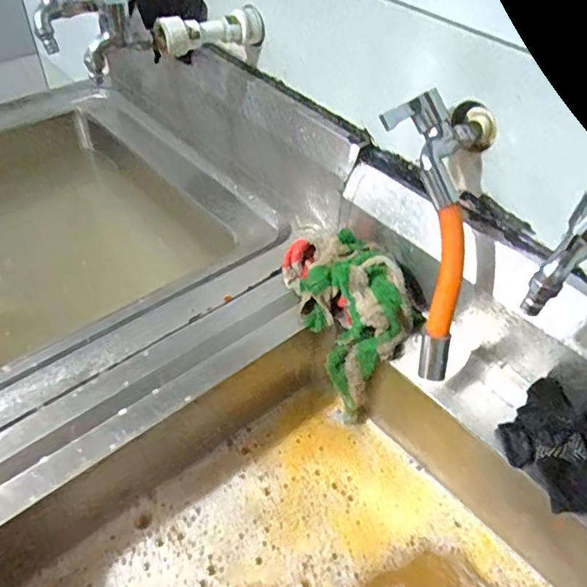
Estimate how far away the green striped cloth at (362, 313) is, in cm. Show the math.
Endpoints: (289, 245), (363, 409)
True size: about 20.5 cm
Apparent size = sqrt((363 - 289)^2 + (409 - 245)^2) = 180 px
Focal length: about 550 px
Distance = focal length * true size / apparent size = 550 * 20.5 / 180 = 62.6 cm
